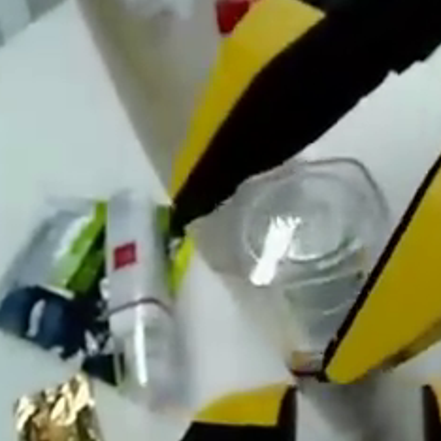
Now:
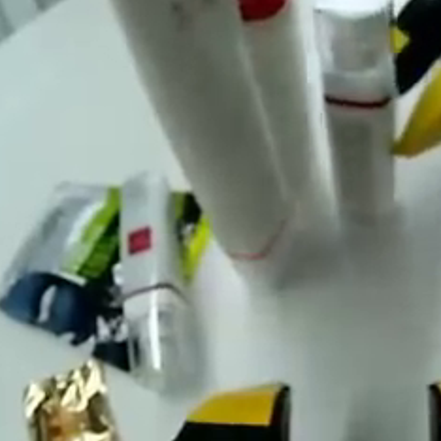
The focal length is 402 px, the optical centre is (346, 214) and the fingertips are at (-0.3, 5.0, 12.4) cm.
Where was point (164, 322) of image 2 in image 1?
[150, 337]
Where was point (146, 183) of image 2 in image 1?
[131, 198]
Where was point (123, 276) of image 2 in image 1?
[110, 290]
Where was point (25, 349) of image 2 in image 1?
[15, 363]
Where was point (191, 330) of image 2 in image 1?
[176, 345]
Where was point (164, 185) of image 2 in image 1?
[150, 200]
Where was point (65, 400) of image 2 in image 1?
[54, 414]
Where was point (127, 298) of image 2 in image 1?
[113, 313]
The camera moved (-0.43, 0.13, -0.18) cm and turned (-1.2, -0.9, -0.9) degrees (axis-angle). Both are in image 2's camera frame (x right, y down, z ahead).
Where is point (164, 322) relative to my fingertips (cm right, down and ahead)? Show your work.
In image 1: (150, 337)
Lens distortion: too large to triangulate
Estimated depth ≈ 16.1 cm
Right of the camera ≈ -8.1 cm
Down from the camera ≈ 4.8 cm
Offset = (right, down, depth) - fingertips = (-8.1, 4.8, 16.1) - (-0.3, 5.0, 12.4) = (-7.8, -0.2, 3.7) cm
Would the fingertips close on that exact spot? no
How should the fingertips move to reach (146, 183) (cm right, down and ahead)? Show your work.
In image 1: (131, 198)
Lens distortion: too large to triangulate
Estimated depth ≈ 20.9 cm
Right of the camera ≈ -11.5 cm
Down from the camera ≈ -1.8 cm
Offset = (right, down, depth) - fingertips = (-11.5, -1.8, 20.9) - (-0.3, 5.0, 12.4) = (-11.2, -6.8, 8.5) cm
Would the fingertips close on that exact spot? no
